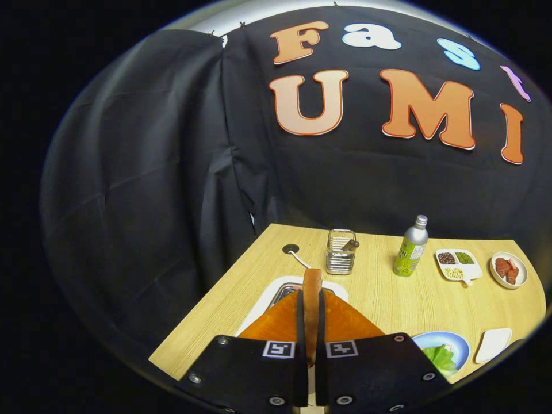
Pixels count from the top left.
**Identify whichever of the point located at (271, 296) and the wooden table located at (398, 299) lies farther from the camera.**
wooden table

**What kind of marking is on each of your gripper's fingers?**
A black-and-white square marker

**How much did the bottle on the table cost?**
I can't tell what the bottle cost from this photo.

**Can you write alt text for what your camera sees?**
A gripper holds a wooden-coloured object over a light wood table set with a bottle and dishes of food, in front of a black curtain with colourful letters.

